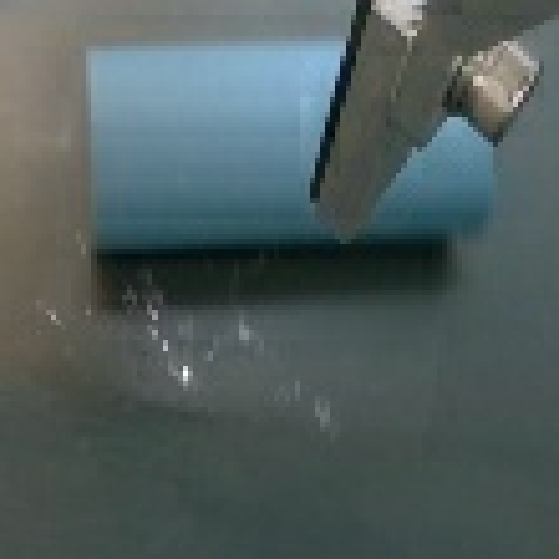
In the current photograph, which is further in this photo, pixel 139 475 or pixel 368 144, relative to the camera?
pixel 139 475

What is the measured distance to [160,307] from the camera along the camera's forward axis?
0.202m

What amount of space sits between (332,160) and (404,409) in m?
0.088

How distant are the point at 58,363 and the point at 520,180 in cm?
13.6

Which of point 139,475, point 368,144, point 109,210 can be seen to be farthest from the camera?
point 109,210

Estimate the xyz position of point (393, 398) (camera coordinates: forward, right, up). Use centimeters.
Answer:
(20.7, 2.7, -2.1)

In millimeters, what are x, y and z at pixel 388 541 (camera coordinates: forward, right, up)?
(159, 19, -36)

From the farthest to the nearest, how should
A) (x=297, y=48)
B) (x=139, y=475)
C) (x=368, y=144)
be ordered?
(x=297, y=48)
(x=139, y=475)
(x=368, y=144)

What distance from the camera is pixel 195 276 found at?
20.7 centimetres

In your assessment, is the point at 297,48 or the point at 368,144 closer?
the point at 368,144

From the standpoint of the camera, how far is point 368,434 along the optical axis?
20.2cm

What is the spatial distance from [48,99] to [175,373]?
7.1cm

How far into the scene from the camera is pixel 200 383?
0.646 ft

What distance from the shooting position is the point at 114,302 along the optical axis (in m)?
0.199

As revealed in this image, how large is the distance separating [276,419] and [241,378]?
0.011m

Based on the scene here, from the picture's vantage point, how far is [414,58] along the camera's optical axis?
0.368 ft

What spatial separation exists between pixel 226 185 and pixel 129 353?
39 mm

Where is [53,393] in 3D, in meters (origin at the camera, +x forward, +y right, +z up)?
(0.172, -0.049, -0.019)

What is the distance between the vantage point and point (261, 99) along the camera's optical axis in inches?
7.67

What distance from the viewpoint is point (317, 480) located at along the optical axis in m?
0.170

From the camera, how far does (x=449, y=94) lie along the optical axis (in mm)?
115

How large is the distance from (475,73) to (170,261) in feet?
0.361
